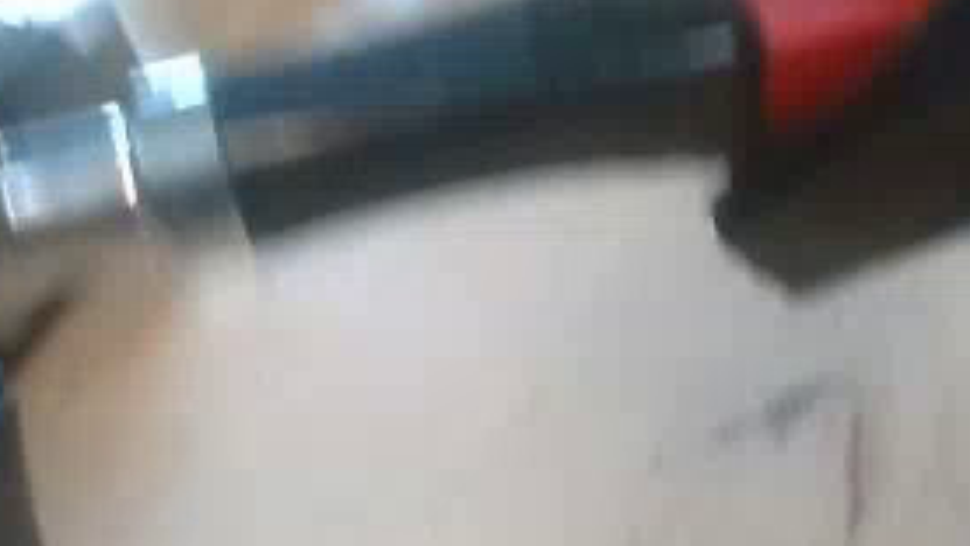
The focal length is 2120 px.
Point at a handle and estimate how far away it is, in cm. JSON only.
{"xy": [625, 61], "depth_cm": 27.5}
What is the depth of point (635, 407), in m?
0.462
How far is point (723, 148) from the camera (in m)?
0.284
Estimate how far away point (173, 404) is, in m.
0.462
